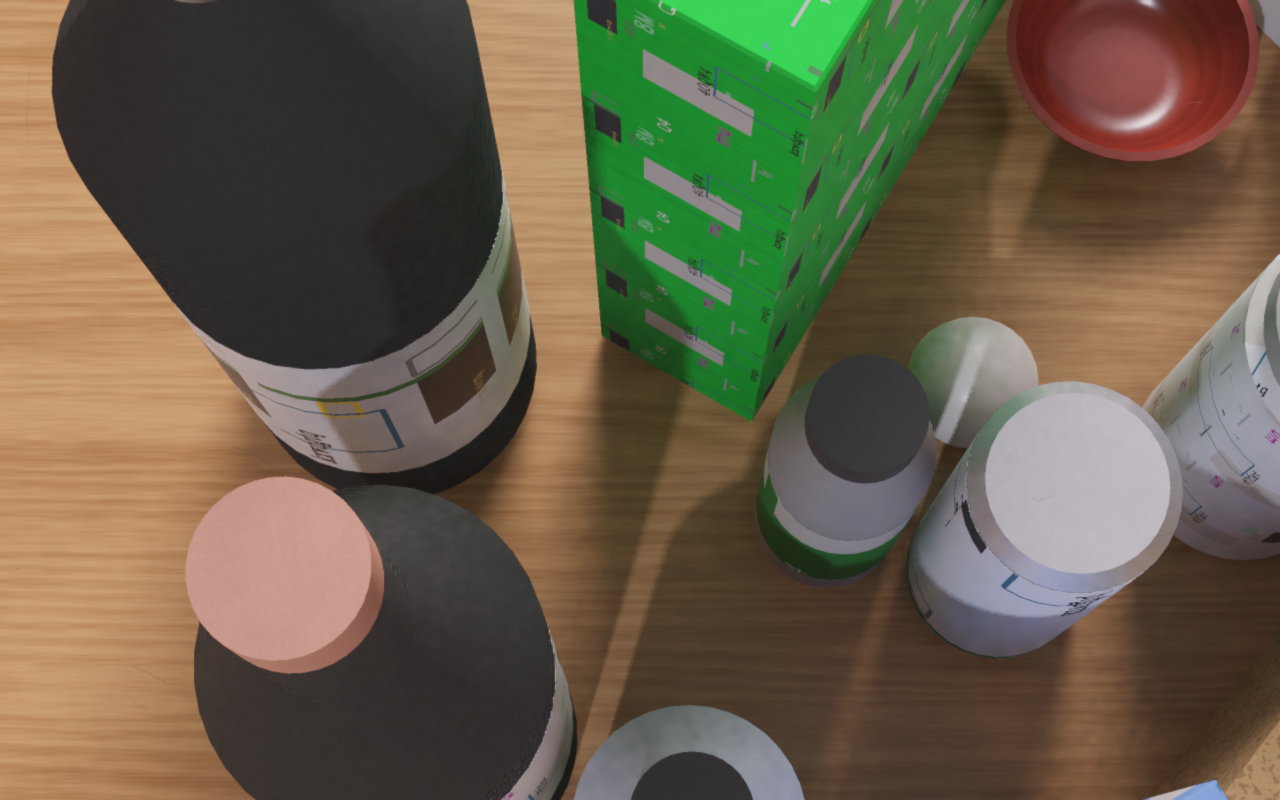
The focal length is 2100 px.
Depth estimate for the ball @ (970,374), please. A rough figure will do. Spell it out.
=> Sixty-two centimetres.
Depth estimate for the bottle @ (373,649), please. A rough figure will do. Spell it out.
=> Thirty-seven centimetres.
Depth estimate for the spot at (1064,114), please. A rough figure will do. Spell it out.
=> Sixty-seven centimetres.
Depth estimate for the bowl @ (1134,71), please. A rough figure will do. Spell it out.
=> Sixty-eight centimetres.
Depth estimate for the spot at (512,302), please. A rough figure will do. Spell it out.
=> Fifty-six centimetres.
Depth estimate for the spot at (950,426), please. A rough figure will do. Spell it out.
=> Sixty-two centimetres.
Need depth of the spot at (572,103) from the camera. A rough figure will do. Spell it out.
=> Sixty-eight centimetres.
